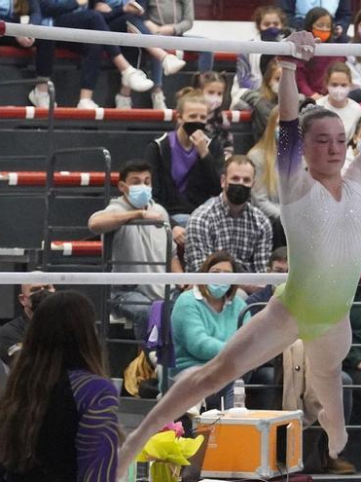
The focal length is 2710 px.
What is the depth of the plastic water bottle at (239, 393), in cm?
1458.0
